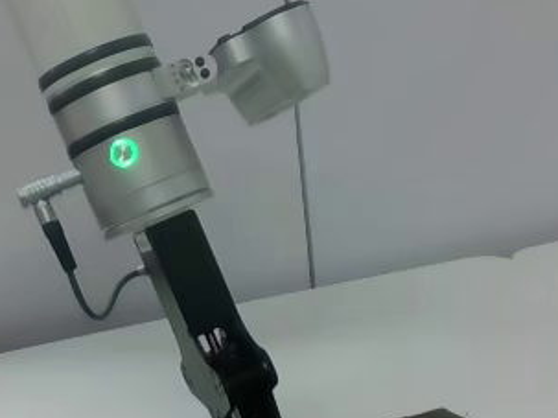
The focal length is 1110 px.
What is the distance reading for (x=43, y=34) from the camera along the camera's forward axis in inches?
20.84

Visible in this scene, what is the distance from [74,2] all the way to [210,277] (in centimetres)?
14.8

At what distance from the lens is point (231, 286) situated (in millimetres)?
924

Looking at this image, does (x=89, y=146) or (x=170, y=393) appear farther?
(x=170, y=393)

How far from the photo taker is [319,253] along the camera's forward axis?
3.084 ft

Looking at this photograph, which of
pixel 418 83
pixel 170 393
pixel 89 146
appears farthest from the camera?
pixel 418 83

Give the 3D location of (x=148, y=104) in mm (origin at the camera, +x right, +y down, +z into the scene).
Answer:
(-62, -50, 527)

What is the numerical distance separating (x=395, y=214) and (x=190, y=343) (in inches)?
16.88

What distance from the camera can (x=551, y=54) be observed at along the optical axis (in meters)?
0.958

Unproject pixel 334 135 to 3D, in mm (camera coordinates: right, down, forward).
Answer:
(45, -60, 918)

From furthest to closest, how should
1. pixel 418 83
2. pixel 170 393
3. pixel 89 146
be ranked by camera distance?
1. pixel 418 83
2. pixel 170 393
3. pixel 89 146

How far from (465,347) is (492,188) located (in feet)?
0.776

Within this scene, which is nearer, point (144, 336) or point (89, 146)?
point (89, 146)

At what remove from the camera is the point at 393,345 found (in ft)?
2.584

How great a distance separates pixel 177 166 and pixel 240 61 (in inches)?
2.54

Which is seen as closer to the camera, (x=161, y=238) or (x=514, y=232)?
(x=161, y=238)

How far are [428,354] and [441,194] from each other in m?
0.228

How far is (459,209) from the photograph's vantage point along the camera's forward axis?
0.969m

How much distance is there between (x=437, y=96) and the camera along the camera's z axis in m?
0.937

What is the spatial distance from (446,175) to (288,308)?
7.35 inches

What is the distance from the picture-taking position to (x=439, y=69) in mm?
931

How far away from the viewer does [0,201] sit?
85.1cm

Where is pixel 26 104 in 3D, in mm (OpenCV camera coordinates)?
(-191, -80, 838)
